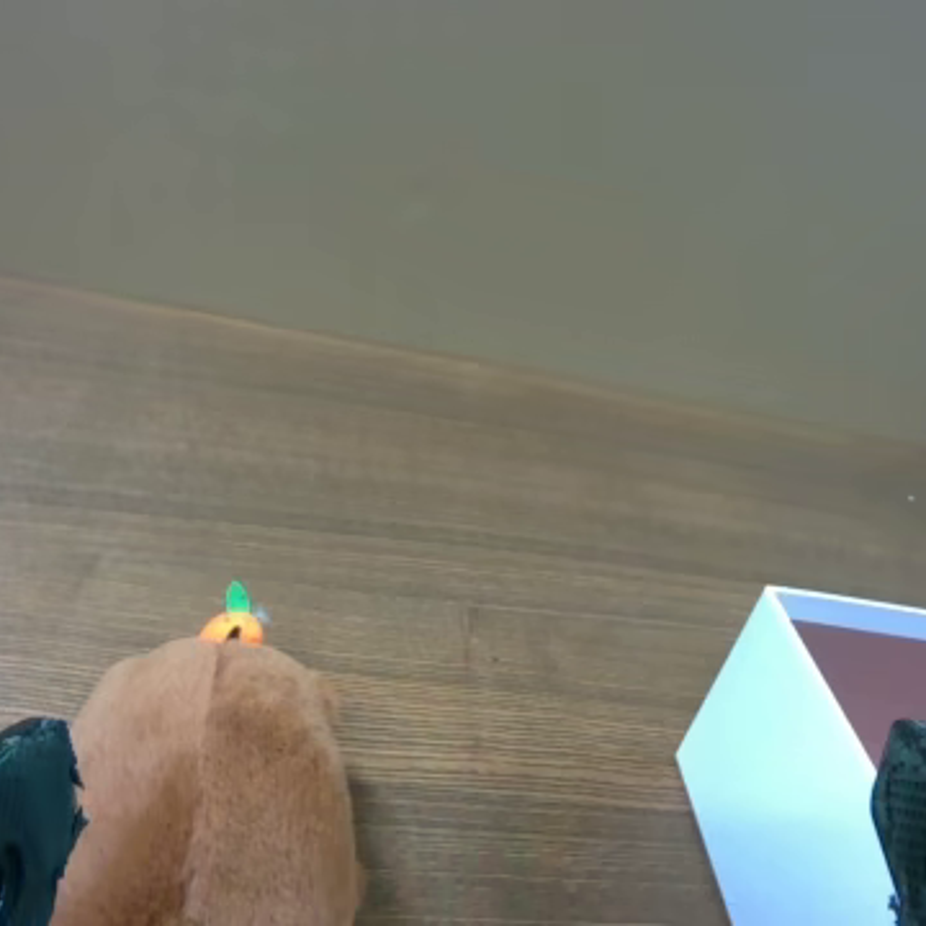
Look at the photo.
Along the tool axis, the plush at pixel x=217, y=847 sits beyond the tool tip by 5.5 centimeters.
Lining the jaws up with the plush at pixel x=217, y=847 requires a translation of 5.7 centimeters to the left and 8.2 centimeters down.
